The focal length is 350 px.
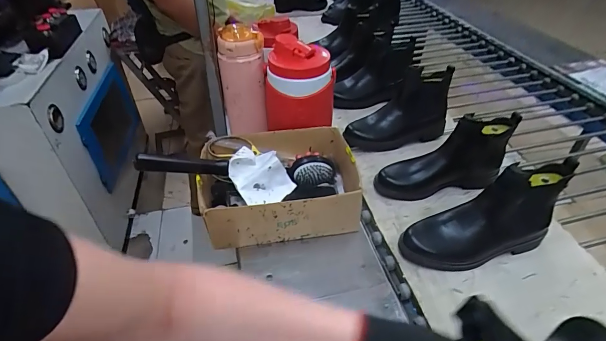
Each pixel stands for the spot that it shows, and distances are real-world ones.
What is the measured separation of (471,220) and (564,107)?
0.673 m

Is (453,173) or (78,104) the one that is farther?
(78,104)

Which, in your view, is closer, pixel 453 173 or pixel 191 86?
pixel 453 173

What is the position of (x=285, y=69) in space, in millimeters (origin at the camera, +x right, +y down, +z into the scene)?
(-32, -189, 662)

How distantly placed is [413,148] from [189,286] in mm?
707

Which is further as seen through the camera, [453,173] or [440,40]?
[440,40]

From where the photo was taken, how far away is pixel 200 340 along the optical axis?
319 mm

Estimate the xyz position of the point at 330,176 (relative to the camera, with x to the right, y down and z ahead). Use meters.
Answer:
(0.053, 0.012, 0.669)

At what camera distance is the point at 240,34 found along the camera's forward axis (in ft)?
2.283

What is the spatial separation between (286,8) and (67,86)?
92.4 centimetres

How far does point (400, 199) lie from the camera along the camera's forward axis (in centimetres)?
73.5

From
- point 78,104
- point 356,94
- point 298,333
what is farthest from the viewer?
point 78,104

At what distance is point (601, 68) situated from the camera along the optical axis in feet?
3.612

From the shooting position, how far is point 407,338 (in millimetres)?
317

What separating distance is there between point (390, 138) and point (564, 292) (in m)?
0.457

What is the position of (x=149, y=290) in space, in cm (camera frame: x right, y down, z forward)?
(-12.7, 9.9, 29.1)

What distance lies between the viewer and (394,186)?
2.386 feet

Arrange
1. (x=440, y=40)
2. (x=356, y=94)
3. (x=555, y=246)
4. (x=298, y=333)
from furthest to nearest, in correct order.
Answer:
(x=440, y=40) > (x=356, y=94) > (x=555, y=246) > (x=298, y=333)

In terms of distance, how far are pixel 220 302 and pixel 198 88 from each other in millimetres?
872

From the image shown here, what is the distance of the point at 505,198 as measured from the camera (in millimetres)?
569

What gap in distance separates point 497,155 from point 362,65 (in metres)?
0.462

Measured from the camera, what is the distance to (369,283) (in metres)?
0.569

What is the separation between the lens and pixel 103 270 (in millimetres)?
260
